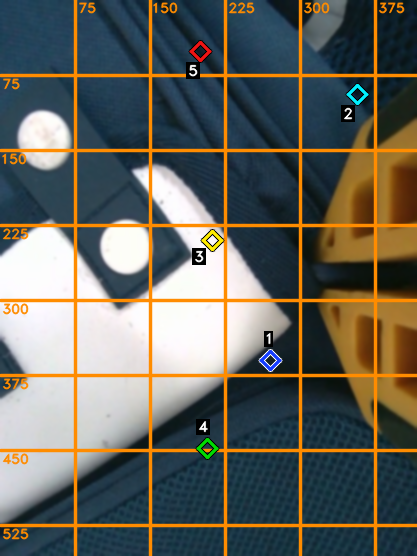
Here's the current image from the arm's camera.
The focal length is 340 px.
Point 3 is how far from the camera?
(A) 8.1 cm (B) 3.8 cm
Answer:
A
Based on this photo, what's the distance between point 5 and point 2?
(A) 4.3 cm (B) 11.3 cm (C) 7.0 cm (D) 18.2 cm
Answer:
A
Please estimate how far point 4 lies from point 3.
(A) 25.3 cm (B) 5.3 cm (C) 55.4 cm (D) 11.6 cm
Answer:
B
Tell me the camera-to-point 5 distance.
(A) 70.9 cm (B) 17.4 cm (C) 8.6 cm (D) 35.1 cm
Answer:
C
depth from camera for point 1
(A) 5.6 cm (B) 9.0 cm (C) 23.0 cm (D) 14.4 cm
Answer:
B
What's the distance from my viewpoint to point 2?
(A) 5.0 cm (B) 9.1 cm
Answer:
B
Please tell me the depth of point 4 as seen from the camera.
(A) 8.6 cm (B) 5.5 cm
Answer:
A
